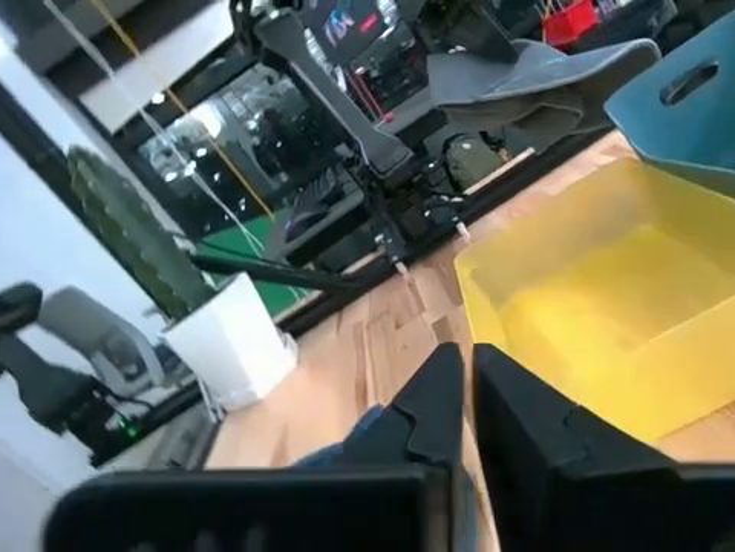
Q1. What depth would a depth sensor at the camera report for the spot at pixel [464, 324] in feet?
A1. 1.7 ft

Q2. From where this photo was taken, how far away is the spot at pixel [29, 506] in feet?
A2. 7.0 ft

Q3. In the actual world, the spot at pixel [63, 345] is how far from the spot at pixel [582, 215] in feet?
A3. 9.8 ft

Q4. Let me know the depth of the spot at pixel [248, 146]. Measure in feet.
A4. 11.3 ft

Q5. Which would the camera see as farther away: the spot at pixel [582, 215] or the spot at pixel [512, 396]?
A5. the spot at pixel [582, 215]

